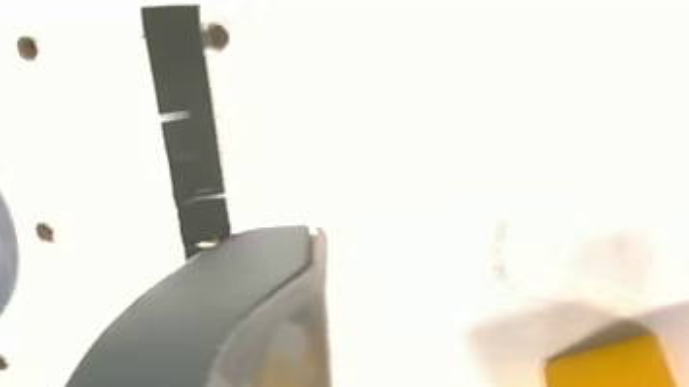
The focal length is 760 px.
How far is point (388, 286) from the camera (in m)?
0.270
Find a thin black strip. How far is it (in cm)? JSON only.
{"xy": [172, 28], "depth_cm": 23.6}
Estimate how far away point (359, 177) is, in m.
0.251
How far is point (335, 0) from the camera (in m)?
0.225
